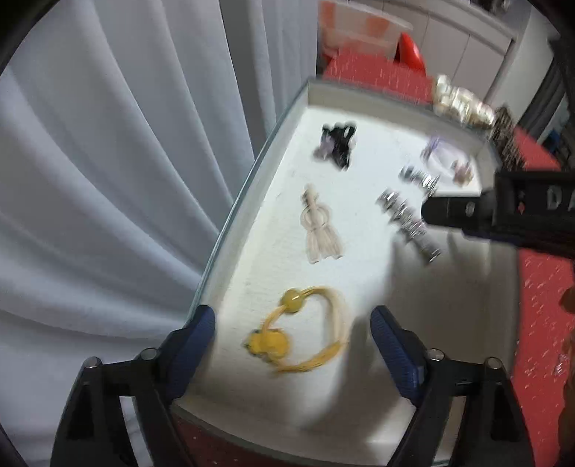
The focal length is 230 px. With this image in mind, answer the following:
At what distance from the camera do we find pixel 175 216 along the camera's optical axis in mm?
320

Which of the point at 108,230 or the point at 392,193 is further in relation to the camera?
the point at 108,230

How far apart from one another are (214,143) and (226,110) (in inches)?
2.50

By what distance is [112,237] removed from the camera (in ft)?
0.66

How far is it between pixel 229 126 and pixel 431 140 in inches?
13.18

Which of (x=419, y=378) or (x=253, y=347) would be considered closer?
(x=419, y=378)

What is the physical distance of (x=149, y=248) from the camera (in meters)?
0.27

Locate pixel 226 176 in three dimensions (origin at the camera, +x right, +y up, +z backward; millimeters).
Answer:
(-128, 120, -453)

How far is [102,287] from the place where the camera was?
237 mm

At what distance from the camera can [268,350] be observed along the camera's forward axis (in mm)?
121

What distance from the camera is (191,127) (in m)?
0.28

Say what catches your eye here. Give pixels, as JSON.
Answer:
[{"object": "yellow hair tie", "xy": [301, 341]}]

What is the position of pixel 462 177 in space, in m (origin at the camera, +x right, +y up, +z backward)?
(0.168, 0.057, -0.168)

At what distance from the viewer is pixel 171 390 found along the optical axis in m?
0.06

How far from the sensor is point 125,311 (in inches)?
10.67

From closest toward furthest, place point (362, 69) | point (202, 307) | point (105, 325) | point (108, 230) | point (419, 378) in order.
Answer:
1. point (419, 378)
2. point (202, 307)
3. point (108, 230)
4. point (105, 325)
5. point (362, 69)

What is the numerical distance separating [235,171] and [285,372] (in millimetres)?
425

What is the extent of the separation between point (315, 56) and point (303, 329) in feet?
3.31
